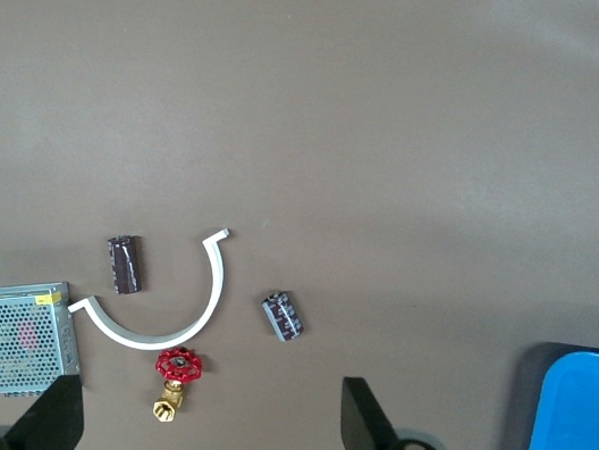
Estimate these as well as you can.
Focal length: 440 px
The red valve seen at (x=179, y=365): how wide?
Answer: 0.049 m
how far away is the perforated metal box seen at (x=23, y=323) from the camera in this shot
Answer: 0.482 m
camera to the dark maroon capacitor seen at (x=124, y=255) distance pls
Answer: 0.477 m
